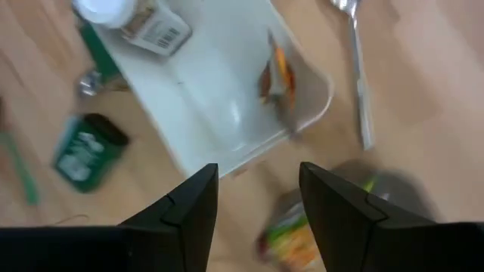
Input: Work out how the tool tip must move in its own frame to touch the white-lidded jar.
Options: right: 8.6 cm, down: 6.6 cm and forward: 13.9 cm | left: 8.6 cm, down: 6.6 cm and forward: 13.9 cm | left: 8.6 cm, up: 6.6 cm and forward: 13.9 cm | right: 8.6 cm, up: 6.6 cm and forward: 13.9 cm
Output: left: 8.6 cm, up: 6.6 cm and forward: 13.9 cm
Input: Which way must you shift to be aligned with the spoon @ 367,135: left or right?
Options: right | left
Output: right
Input: If we only count the gripper's forward direction, how far is the spoon @ 367,135 from the fingertips?
Options: 14.2 cm | 6.7 cm
Output: 14.2 cm
